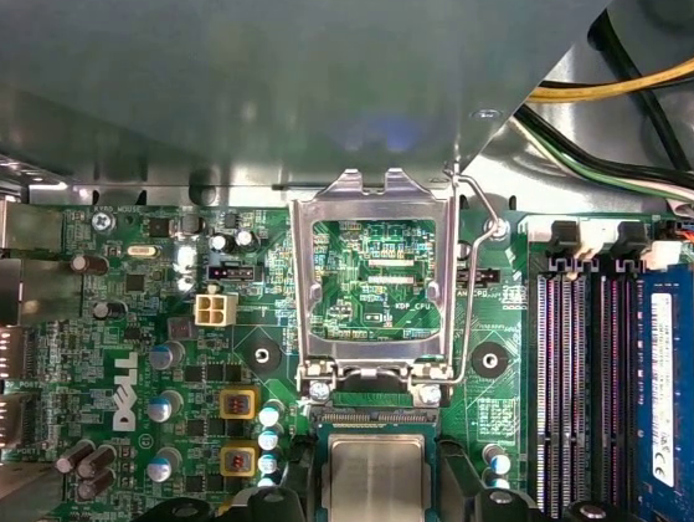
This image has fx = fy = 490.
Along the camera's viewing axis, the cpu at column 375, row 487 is 151 mm out.
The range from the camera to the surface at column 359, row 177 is 135 mm.
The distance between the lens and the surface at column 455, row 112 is 98 mm.
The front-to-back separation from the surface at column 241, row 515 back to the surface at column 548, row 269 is 51 mm.
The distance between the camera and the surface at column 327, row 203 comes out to 139 mm.
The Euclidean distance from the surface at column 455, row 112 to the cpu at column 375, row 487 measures 114 mm.
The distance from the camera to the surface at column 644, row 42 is 176 mm.
